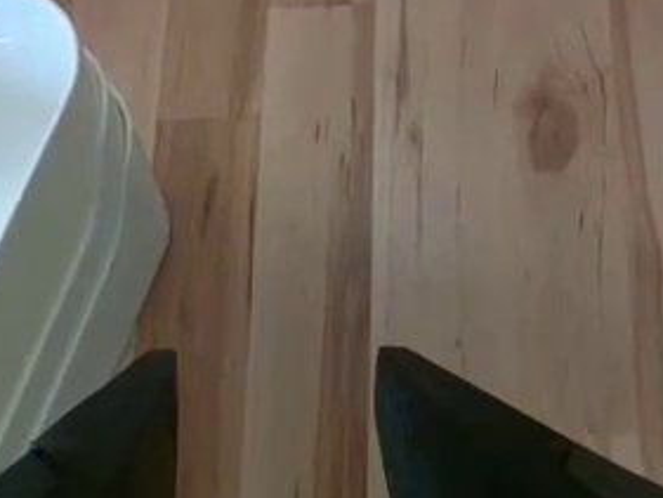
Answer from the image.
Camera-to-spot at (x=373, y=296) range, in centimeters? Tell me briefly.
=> Roughly 28.4 centimeters.
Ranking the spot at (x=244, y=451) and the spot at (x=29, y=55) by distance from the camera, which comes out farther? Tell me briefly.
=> Farther: the spot at (x=244, y=451)
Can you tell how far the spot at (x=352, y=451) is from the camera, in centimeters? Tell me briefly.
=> 27.0 centimeters, roughly.
